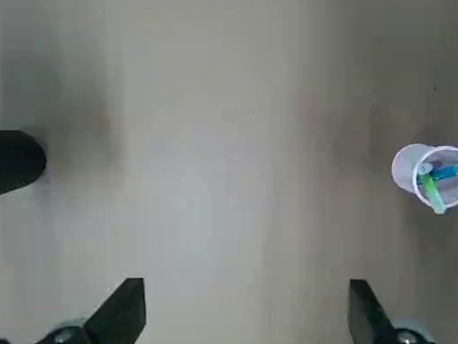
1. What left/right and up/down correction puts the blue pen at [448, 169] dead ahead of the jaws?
right: 26.5 cm and up: 0.9 cm
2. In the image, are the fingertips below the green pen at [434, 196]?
yes
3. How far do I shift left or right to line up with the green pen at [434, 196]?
right: 24.4 cm
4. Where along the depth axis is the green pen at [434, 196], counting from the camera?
50.5 cm
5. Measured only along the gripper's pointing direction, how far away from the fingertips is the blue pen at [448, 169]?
35.7 cm
